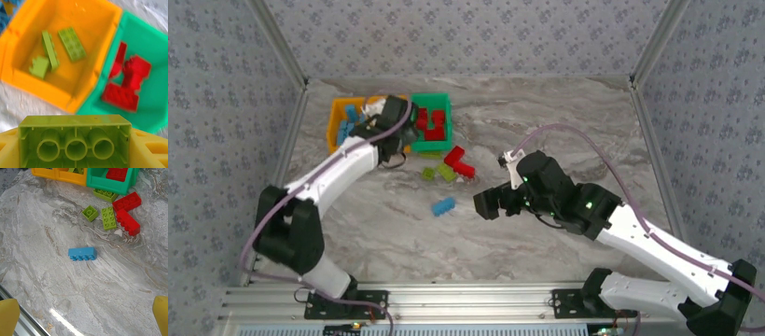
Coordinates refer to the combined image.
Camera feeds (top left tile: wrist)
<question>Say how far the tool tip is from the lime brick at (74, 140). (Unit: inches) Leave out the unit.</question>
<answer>0.8</answer>
